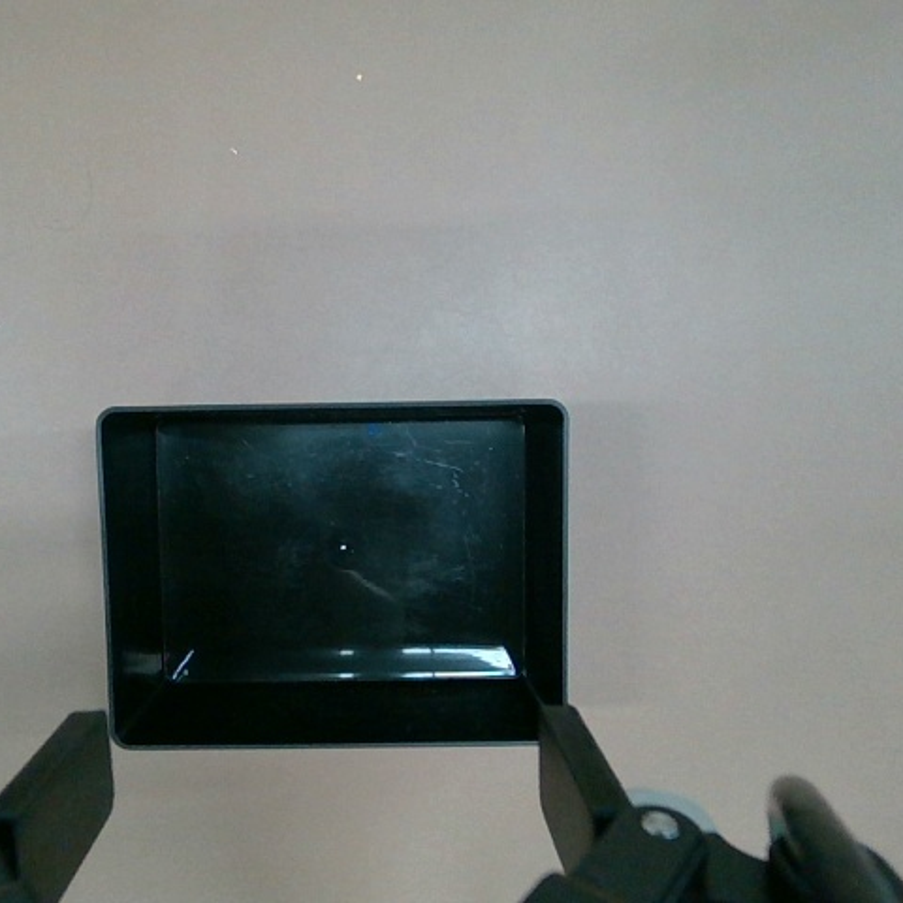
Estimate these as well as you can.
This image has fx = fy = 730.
The black box at [332, 411]: nearer than 1 m to the end effector's fingertips? Answer yes or no.
Answer: Yes.
